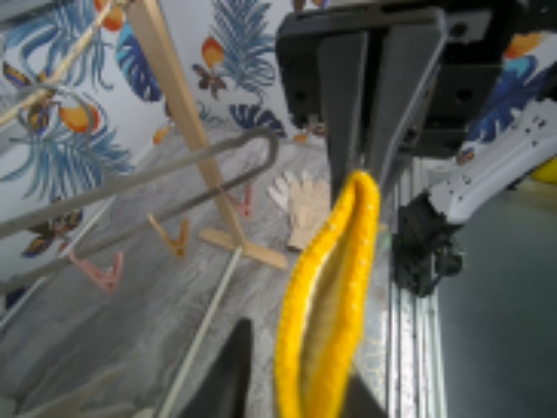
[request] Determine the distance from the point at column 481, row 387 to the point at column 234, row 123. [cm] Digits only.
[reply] 90.7
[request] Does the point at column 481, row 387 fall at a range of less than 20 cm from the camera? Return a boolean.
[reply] False
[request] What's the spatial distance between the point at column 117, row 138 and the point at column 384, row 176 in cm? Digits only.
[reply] 76.4
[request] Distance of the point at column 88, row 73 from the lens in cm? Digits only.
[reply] 53.7
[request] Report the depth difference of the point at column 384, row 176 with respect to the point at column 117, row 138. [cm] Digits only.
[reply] -56.8
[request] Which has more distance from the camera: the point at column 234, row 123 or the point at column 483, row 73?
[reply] point at column 234, row 123
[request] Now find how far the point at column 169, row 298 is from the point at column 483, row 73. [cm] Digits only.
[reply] 55.5
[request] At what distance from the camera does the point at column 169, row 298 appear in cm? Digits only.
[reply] 49.6
